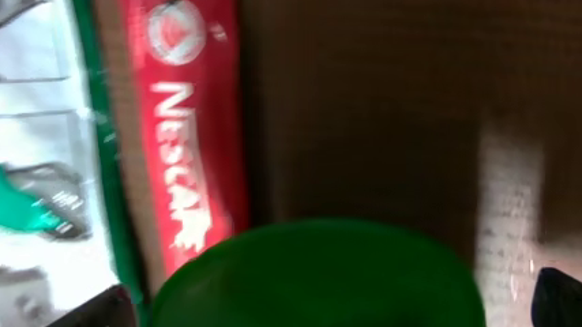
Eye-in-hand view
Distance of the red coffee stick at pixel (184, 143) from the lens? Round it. 11 centimetres
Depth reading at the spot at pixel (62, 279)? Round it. 15 centimetres
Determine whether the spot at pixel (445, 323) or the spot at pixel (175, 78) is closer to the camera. The spot at pixel (445, 323)
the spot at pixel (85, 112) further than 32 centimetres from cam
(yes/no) No
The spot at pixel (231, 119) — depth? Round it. 11 centimetres
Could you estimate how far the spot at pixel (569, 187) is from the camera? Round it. 9 centimetres
